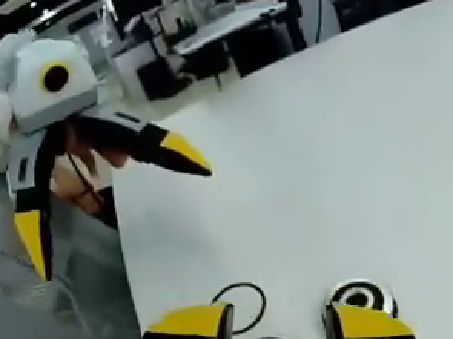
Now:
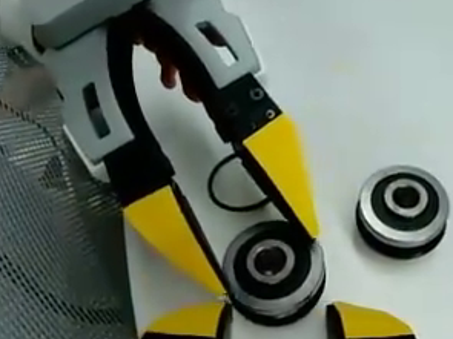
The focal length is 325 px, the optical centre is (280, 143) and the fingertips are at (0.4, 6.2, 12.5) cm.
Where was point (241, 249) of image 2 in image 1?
out of view
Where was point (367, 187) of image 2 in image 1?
[329, 294]
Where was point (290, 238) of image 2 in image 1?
out of view
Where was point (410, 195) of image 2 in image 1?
[360, 298]
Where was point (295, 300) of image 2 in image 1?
out of view
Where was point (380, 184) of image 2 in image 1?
[336, 294]
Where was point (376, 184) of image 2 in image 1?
[334, 294]
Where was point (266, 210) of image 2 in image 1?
[256, 329]
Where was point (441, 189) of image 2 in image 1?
[385, 285]
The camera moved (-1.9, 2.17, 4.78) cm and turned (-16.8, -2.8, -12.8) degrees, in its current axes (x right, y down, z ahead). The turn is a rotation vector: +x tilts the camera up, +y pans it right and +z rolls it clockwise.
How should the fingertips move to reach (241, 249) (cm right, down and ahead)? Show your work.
In image 1: out of view, so can't triangulate
Depth ≈ 13.2 cm
Right of the camera ≈ -1.6 cm
Down from the camera ≈ 4.5 cm
From the fingertips = (right, down, depth) − fingertips = (-1.6, 4.5, 13.2) − (0.4, 6.2, 12.5) = (-2.0, -1.7, 0.7) cm
Is that point where the fingertips would close? maybe
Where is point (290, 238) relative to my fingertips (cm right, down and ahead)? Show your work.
In image 1: out of view, so can't triangulate
Depth ≈ 13.1 cm
Right of the camera ≈ 0.5 cm
Down from the camera ≈ 4.0 cm
From the fingertips = (right, down, depth) − fingertips = (0.5, 4.0, 13.1) − (0.4, 6.2, 12.5) = (0.1, -2.2, 0.6) cm
Is that point where the fingertips would close? no
